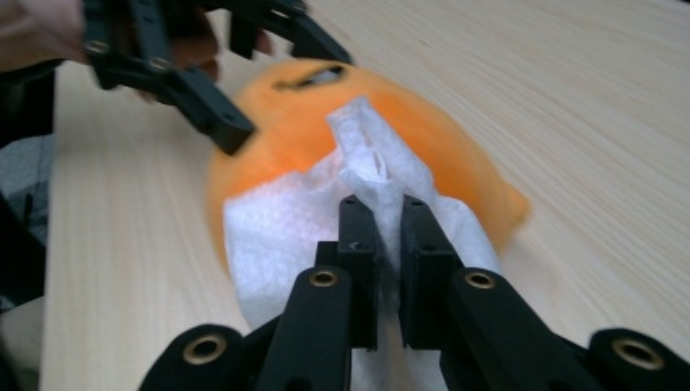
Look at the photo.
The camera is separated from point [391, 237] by 0.093m.
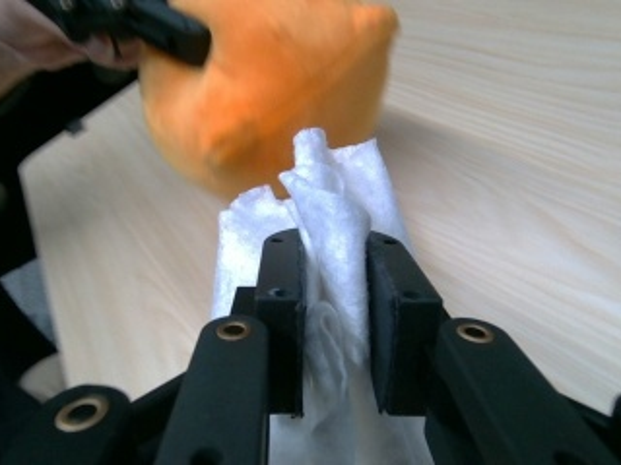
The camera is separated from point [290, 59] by 0.174m.
